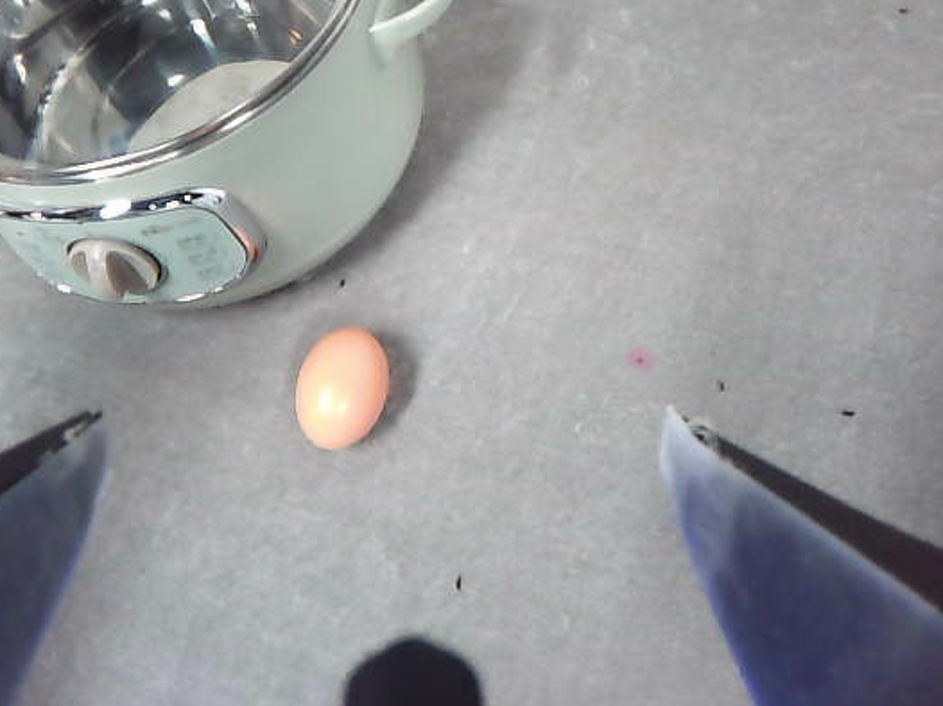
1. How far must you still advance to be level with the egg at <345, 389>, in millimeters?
About 208 millimeters, forward only.
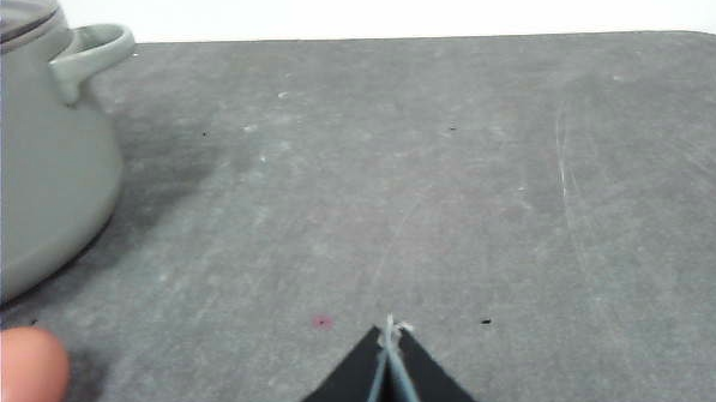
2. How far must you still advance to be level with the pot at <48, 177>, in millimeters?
About 166 millimeters, forward only.
